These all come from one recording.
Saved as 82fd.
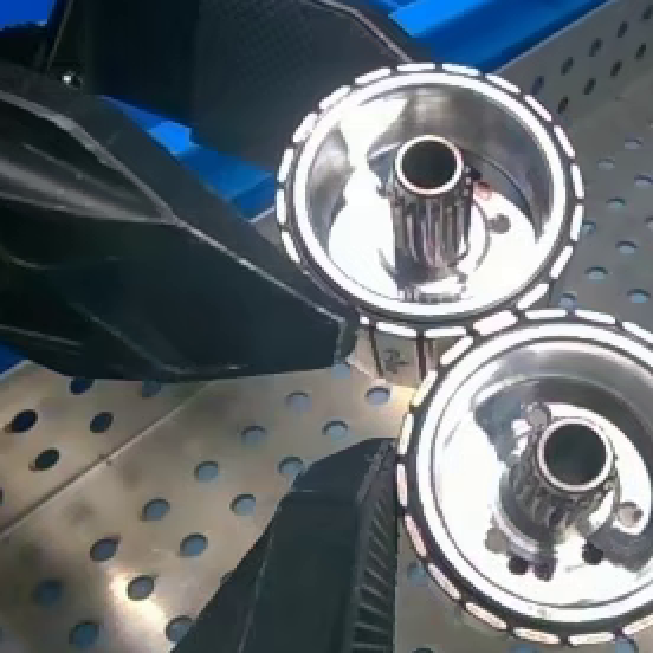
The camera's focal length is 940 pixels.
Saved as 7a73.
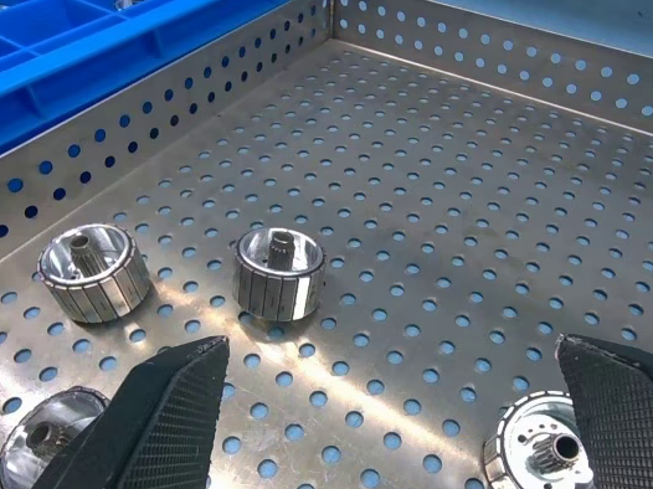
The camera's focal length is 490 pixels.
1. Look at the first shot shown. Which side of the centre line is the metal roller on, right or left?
right
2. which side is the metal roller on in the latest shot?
left
